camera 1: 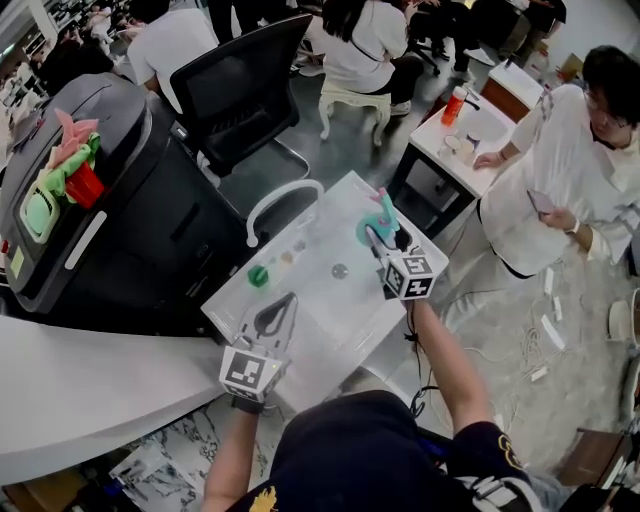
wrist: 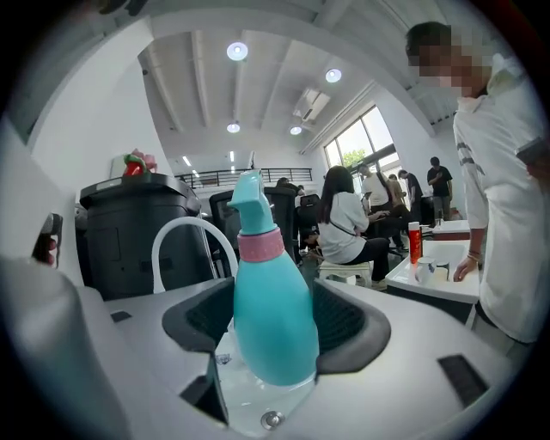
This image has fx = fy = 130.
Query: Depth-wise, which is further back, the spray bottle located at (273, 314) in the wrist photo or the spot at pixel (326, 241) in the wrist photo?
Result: the spot at pixel (326, 241) in the wrist photo
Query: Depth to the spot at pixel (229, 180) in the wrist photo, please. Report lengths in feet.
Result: 20.1 feet
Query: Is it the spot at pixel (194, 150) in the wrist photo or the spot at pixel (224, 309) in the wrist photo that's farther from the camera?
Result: the spot at pixel (194, 150) in the wrist photo
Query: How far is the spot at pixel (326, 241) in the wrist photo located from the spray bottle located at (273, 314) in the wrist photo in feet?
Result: 3.0 feet
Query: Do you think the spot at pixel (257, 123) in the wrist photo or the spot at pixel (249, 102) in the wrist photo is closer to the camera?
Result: the spot at pixel (249, 102) in the wrist photo
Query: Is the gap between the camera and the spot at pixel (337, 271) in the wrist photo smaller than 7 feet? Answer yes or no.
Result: yes
